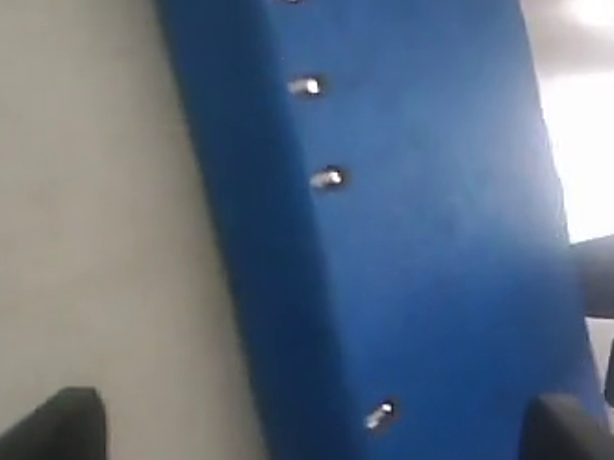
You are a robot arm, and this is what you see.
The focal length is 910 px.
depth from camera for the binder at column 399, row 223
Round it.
Maybe 19cm.
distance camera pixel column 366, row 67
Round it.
About 19cm.
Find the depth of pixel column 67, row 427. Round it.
I'd estimate 10cm.
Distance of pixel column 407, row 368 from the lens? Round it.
Estimated at 19cm.
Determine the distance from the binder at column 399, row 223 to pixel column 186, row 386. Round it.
Around 6cm.
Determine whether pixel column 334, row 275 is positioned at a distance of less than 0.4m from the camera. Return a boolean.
true
